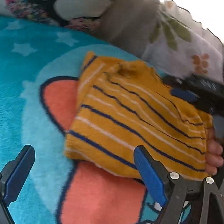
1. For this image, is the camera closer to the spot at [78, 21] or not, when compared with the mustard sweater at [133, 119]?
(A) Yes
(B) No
(B)
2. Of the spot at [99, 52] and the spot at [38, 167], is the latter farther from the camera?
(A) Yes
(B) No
(B)
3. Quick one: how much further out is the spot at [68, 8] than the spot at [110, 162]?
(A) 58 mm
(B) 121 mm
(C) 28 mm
(A)
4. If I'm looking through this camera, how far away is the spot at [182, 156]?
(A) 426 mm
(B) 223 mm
(B)
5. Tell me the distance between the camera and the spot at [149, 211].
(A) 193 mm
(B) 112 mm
(A)
